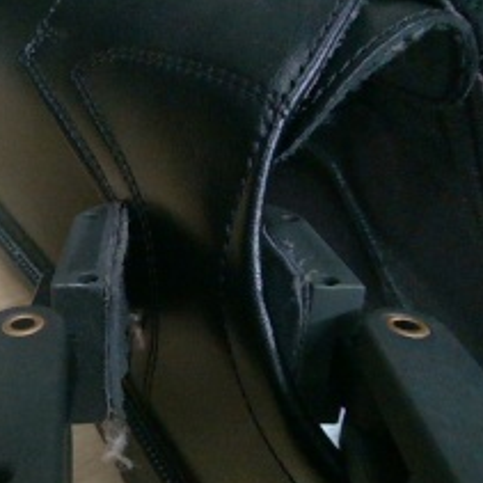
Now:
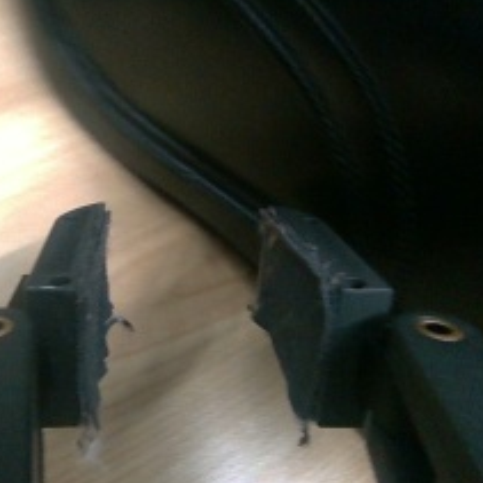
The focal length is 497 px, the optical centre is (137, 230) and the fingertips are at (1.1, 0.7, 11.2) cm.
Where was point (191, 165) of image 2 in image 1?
[17, 242]
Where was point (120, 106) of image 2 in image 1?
out of view
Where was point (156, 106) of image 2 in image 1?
[0, 187]
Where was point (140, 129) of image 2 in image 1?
out of view
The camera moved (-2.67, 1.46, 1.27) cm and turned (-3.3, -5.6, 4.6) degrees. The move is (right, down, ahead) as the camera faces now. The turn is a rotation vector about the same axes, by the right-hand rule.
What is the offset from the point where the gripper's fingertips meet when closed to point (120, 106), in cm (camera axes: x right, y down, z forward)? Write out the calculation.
Match in image 1: out of view, so can't triangulate
Depth by eye ≈ 12.5 cm
Right of the camera = (x − centre x) × depth / focal length = (120 − 137) × 12.5 / 497 = -0.4 cm
Down from the camera = (y − centre y) × depth / focal length = (106 − 230) × 12.5 / 497 = -3.1 cm
Offset = (right, down, depth) − fingertips = (-0.4, -3.1, 12.5) − (1.1, 0.7, 11.2) = (-1.5, -3.8, 1.3) cm
Between the fingers? no
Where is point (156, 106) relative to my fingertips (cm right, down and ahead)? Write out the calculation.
Match in image 1: (0, 187)
Lens distortion: small
Without the rotation = (0, 187) rotated by (3.3, 5.6, -4.6) degrees = (46, 168)
Disparity in x = 46 − 156 = -110 px
Pixels from centre = 46 − 137 = -91 px
Depth = (focal length × move right − pixels from centre × move ahead) / disparity = (497 × (-2.67) − (-91) × 1.27) / (-110) = (-1326.99 − (-115.57)) / (-110) = -1211.42 / (-110) = 11.0 cm
Right of the camera = (x − centre x) × depth / focal length = (156 − 137) × 11.0 / 497 = 0.4 cm
Down from the camera = (y − centre y) × depth / focal length = (106 − 230) × 11.0 / 497 = -2.7 cm
Offset = (right, down, depth) − fingertips = (0.4, -2.7, 11.0) − (1.1, 0.7, 11.2) = (-0.7, -3.4, -0.2) cm
Between the fingers? no
